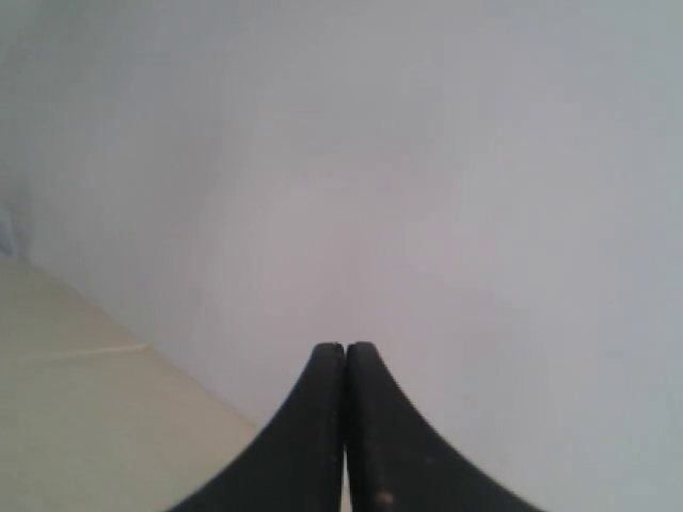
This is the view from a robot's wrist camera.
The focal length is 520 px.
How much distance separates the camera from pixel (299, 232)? About 56.1 cm.
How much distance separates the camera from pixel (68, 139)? About 75.8 cm.
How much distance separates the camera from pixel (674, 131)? About 40.2 cm.
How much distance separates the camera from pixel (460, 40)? About 48.0 cm.
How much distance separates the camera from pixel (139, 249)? About 68.8 cm.
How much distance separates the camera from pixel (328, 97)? About 54.6 cm.
